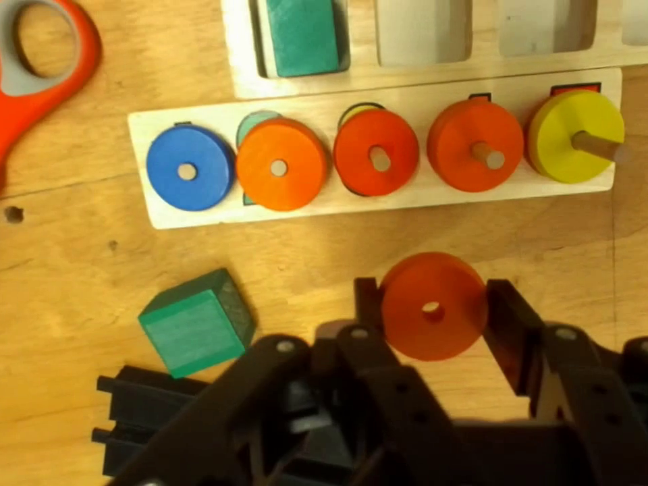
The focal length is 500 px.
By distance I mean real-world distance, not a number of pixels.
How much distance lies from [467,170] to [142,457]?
6.37 inches

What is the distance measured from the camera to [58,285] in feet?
0.870

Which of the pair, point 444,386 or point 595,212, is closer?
point 595,212

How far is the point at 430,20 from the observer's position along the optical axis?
0.696ft

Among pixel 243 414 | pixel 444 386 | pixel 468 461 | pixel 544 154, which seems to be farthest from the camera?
pixel 444 386

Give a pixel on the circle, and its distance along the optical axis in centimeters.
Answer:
[434,310], 17.0 centimeters

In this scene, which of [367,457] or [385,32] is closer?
[367,457]

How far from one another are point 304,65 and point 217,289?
4.33 inches

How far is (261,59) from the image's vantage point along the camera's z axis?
8.46 inches

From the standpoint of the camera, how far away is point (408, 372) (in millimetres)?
101

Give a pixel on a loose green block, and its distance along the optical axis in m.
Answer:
(197, 330), 0.237 m

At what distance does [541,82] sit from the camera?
0.685ft

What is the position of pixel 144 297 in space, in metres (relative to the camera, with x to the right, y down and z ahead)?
(-0.094, 0.029, 0.264)

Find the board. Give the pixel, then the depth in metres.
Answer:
(217,121), 0.221 metres

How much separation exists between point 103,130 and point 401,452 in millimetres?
215

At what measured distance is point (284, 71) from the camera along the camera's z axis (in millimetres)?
190

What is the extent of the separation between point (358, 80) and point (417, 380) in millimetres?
149

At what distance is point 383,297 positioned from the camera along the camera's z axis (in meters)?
0.166

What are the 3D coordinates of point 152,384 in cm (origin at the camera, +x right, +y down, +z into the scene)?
(-9.1, 7.6, 26.9)

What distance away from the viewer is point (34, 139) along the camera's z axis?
24.1cm
